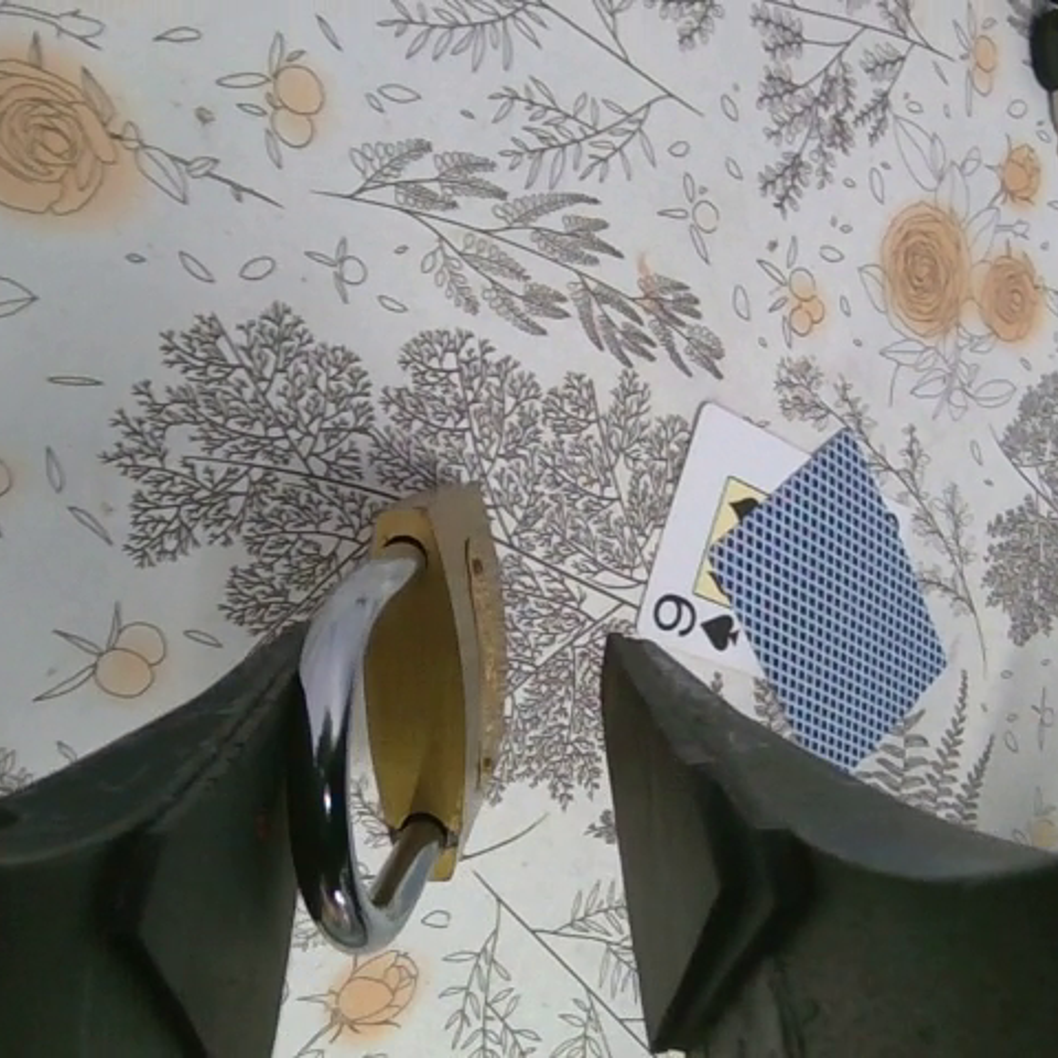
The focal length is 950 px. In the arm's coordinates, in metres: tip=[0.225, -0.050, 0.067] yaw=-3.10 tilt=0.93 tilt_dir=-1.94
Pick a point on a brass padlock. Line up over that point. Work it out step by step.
Brass padlock: pixel (439, 695)
Going straight down, the gripper lands at: (440, 647)
Offset right in the image ≈ 0.001 m
Offset up in the image ≈ -0.008 m
Image right, in the arm's axes = (cos(yaw), sin(yaw)) = (cos(-3.10), sin(-3.10)) = (-0.999, -0.042)
Image up, in the arm's axes = (-sin(yaw), cos(yaw)) = (0.042, -0.999)
Move = offset right × image right + offset up × image up = 0.001 × (-0.999, -0.042) + (-0.008) × (0.042, -0.999) = (-0.001, 0.008) m
Goal = tip + move = (0.225, -0.050) + (-0.001, 0.008) = (0.224, -0.042) m
Distance to move = √((-0.001)² + 0.008²) = 0.008 m
Lined up before moving (within 0.02 m)? 0.008 < 0.02, so yes
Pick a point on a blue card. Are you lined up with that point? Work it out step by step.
Blue card: pixel (816, 574)
Going straight down, the gripper lands at: (440, 647)
Offset right in the image ≈ 0.138 m
Offset up in the image ≈ 0.004 m
Image right, in the arm's axes = (cos(yaw), sin(yaw)) = (cos(-3.10), sin(-3.10)) = (-0.999, -0.042)
Image up, in the arm's axes = (-sin(yaw), cos(yaw)) = (0.042, -0.999)
Move = offset right × image right + offset up × image up = 0.138 × (-0.999, -0.042) + 0.004 × (0.042, -0.999) = (-0.138, -0.010) m
Goal = tip + move = (0.225, -0.050) + (-0.138, -0.010) = (0.087, -0.060) m
Distance to move = √((-0.138)² + (-0.010)²) = 0.138 m
Lined up (within 0.02 m)? 0.138 ≥ 0.02, so no
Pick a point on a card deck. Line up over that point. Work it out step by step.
Card deck: pixel (739, 461)
Going straight down, the gripper lands at: (440, 647)
Offset right in the image ≈ 0.109 m
Offset up in the image ≈ 0.036 m
Image right, in the arm's axes = (cos(yaw), sin(yaw)) = (cos(-3.10), sin(-3.10)) = (-0.999, -0.042)
Image up, in the arm's axes = (-sin(yaw), cos(yaw)) = (0.042, -0.999)
Move = offset right × image right + offset up × image up = 0.109 × (-0.999, -0.042) + 0.036 × (0.042, -0.999) = (-0.107, -0.041) m
Goal = tip + move = (0.225, -0.050) + (-0.107, -0.041) = (0.118, -0.091) m
Distance to move = √((-0.107)² + (-0.041)²) = 0.115 m
Lined up before moving (within 0.02 m)? 0.115 ≥ 0.02, so no
